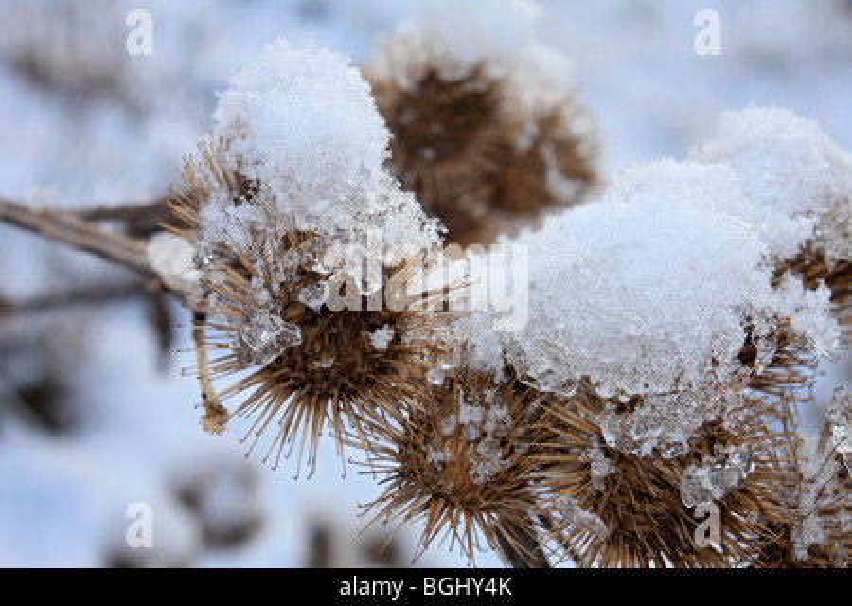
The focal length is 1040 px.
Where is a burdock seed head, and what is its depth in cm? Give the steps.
Location: (305, 256)
Endpoints: (279, 40), (313, 468)
Size in pixels = sqrt((313 - 279)^2 + (468 - 40)^2) = 429 px
True size: about 4.2 cm
Distance from the camera = focal length * true size / size in pixels = 1040 * 4.2 / 429 = 10.2 cm
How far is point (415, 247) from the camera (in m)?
0.101
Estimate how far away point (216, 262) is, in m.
0.104
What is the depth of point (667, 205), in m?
0.106
